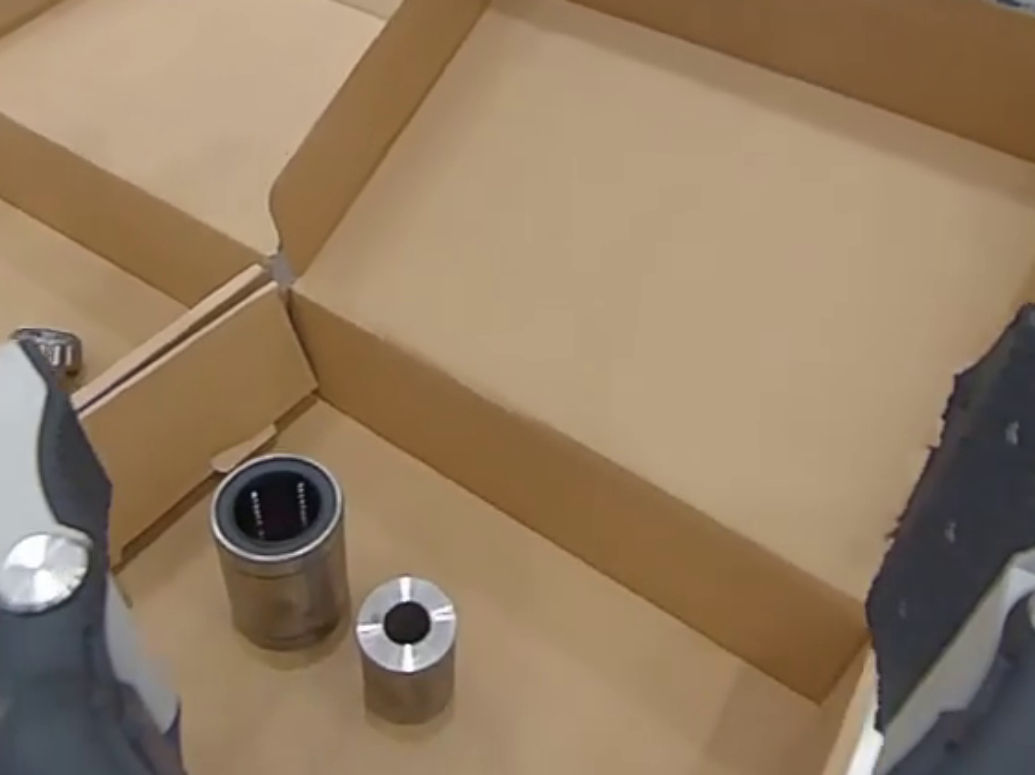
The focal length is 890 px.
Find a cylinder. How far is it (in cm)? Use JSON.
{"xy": [273, 547], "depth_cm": 33.7}
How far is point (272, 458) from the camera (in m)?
0.367
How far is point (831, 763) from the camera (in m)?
0.289
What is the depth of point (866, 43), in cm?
38.3
